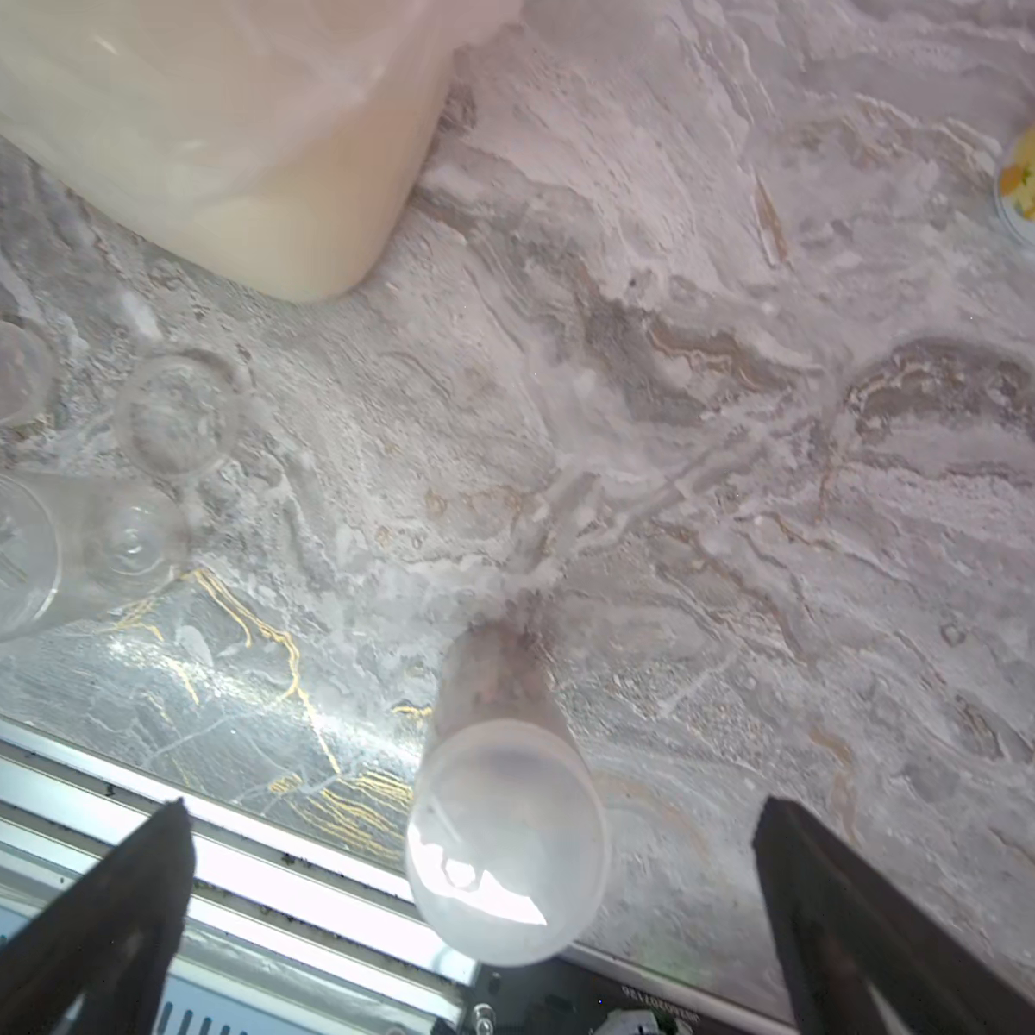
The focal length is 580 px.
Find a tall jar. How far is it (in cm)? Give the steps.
Position in the image: (501, 808)
Opposite edges: (404, 835), (586, 762)
Size in the image = √((586 − 404)² + (835 − 762)²) = 196 px
Real size ≈ 5.2 cm
Distance = focal length × real size / size in the image = 580 × 5.2 / 196 = 15.4 cm
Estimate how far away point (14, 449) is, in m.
0.33
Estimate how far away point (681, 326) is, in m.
0.34
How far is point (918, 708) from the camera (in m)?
0.33
